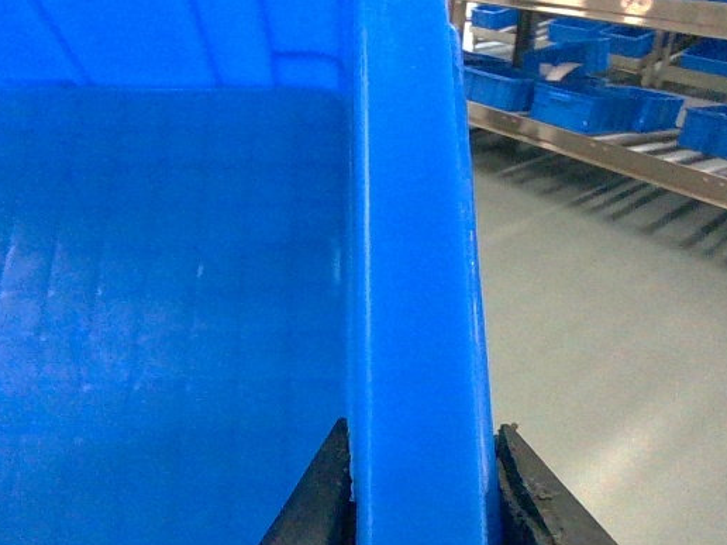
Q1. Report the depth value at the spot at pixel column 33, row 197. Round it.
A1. The camera is 26 cm from the spot at pixel column 33, row 197.

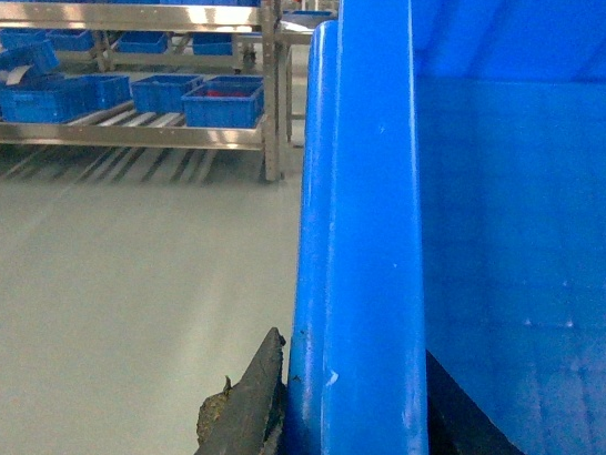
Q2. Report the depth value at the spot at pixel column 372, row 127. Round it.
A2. The camera is 8 cm from the spot at pixel column 372, row 127.

